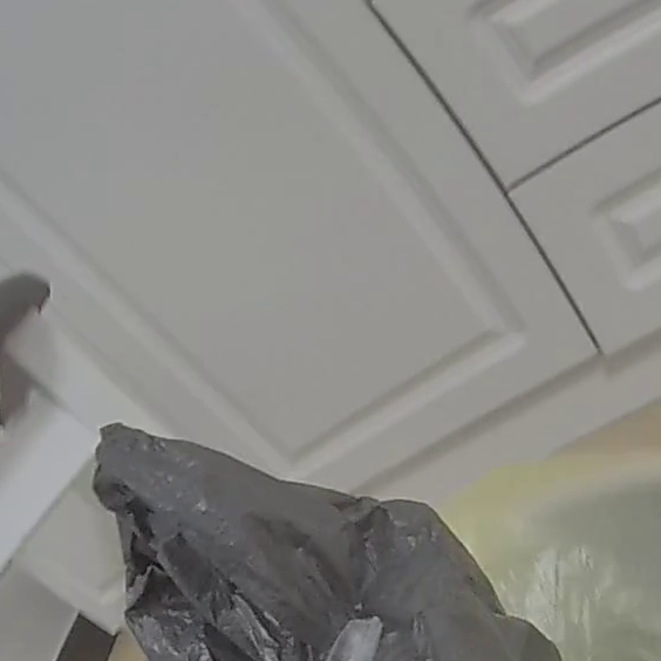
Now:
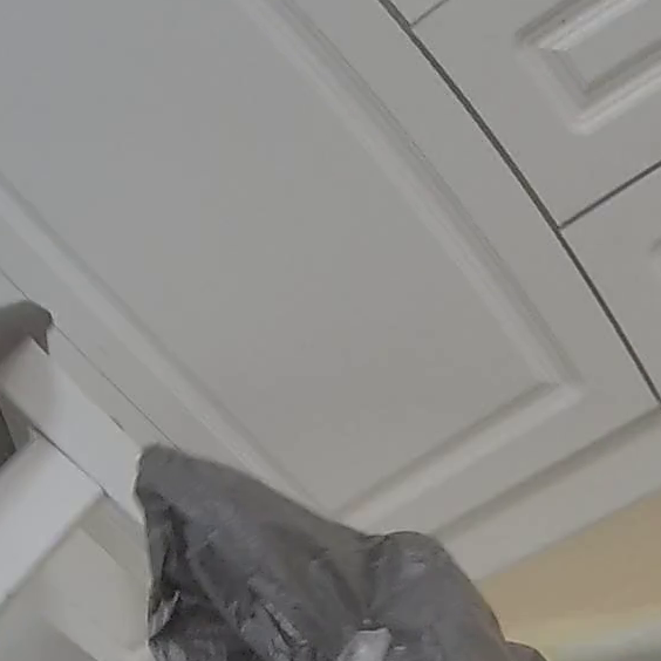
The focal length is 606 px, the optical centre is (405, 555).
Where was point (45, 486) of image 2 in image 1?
[44, 450]
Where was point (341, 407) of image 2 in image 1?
[301, 354]
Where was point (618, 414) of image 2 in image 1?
[559, 360]
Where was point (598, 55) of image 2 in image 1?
[547, 29]
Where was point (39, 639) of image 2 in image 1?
[19, 588]
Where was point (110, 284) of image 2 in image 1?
[78, 240]
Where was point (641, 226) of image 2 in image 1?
[583, 189]
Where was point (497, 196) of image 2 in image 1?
[449, 159]
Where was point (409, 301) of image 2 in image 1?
[365, 256]
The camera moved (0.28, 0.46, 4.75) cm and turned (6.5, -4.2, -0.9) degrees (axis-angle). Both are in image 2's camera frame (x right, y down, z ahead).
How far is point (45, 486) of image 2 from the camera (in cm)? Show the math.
Match in image 1: (44, 450)
Lens distortion: too large to triangulate
Depth ≈ 23.6 cm
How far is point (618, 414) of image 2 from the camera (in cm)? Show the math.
Match in image 1: (559, 360)
Lens distortion: too large to triangulate
Depth ≈ 51.0 cm
